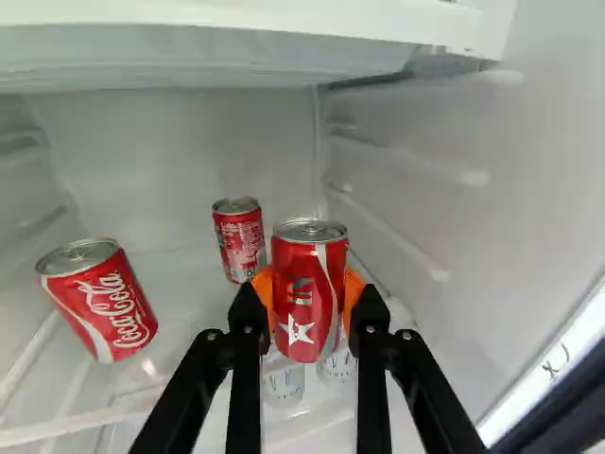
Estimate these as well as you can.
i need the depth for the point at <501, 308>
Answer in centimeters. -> 15.7
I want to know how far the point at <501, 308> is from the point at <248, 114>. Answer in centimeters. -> 37.6
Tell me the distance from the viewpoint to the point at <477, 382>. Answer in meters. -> 0.183
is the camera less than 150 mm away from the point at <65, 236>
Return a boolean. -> False
